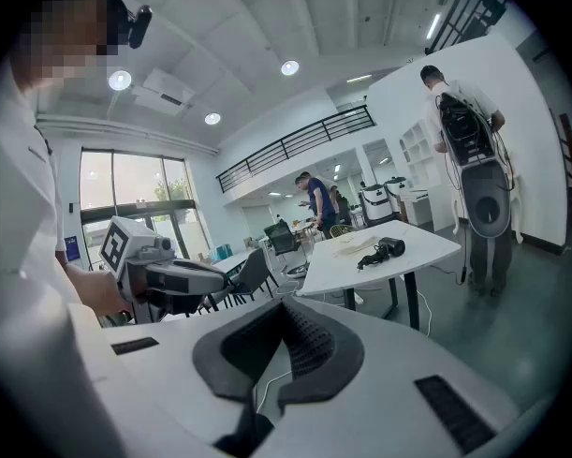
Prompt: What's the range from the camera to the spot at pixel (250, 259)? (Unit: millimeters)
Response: 1425 millimeters

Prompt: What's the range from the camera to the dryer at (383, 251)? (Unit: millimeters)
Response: 559 millimeters

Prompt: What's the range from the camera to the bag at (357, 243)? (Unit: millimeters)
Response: 820 millimeters

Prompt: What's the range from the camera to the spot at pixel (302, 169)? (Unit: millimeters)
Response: 4588 millimeters

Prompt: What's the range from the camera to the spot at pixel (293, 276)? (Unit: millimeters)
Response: 2391 millimeters

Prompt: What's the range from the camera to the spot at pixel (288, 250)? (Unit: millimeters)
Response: 2699 millimeters

